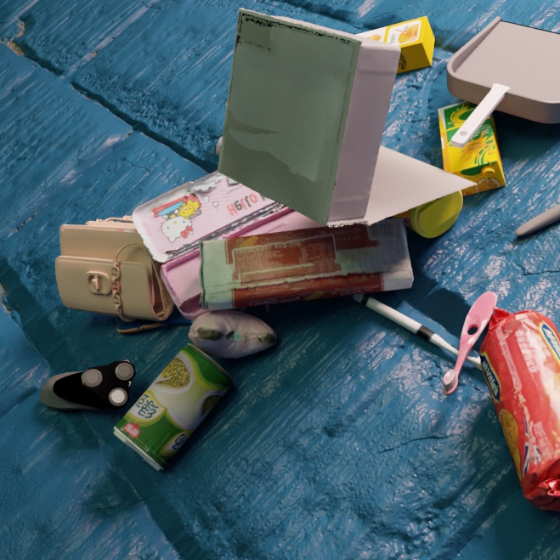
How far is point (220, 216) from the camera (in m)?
0.883
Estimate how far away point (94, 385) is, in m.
0.886
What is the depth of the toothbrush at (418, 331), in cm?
78.3
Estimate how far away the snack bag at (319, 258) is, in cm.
83.3
